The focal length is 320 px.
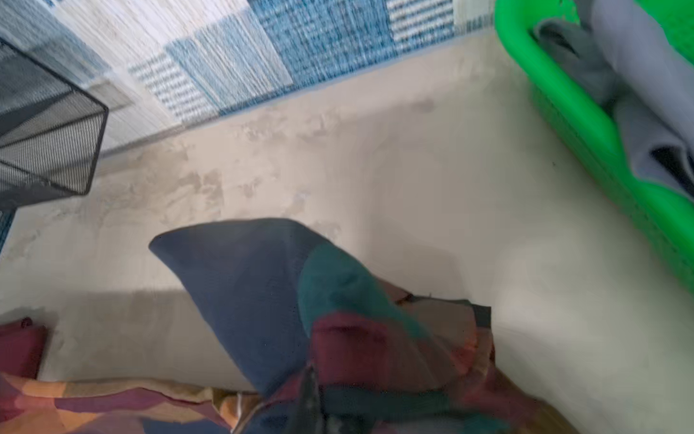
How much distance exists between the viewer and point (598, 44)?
0.542ft

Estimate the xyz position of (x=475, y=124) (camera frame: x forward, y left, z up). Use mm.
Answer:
(323, -123, 84)

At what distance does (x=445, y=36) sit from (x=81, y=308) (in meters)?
0.57

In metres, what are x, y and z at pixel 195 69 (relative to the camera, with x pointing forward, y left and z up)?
(0.411, 0.203, 0.184)

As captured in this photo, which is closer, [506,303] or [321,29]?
[506,303]

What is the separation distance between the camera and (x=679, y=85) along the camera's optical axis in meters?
0.15

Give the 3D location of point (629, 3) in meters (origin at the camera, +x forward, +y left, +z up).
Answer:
(0.153, -0.125, 0.090)

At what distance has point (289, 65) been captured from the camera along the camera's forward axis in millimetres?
415

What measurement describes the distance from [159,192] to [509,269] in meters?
0.44

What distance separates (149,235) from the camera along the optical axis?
0.41 m

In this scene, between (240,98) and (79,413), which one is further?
(240,98)

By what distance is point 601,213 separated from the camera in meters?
0.27

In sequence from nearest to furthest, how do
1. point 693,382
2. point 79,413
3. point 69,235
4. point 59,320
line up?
point 693,382 < point 79,413 < point 59,320 < point 69,235

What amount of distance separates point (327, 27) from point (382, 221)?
0.746ft

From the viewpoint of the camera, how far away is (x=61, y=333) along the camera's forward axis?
404 millimetres

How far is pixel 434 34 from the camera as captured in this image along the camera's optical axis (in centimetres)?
39.2

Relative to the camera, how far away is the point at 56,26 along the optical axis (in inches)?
13.60

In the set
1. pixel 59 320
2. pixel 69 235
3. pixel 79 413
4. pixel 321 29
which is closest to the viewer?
pixel 79 413

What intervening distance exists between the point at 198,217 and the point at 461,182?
0.31 metres

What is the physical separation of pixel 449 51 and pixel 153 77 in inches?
15.01

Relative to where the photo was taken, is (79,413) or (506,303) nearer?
(506,303)

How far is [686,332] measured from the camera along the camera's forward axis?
0.750 feet

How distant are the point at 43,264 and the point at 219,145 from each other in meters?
0.34
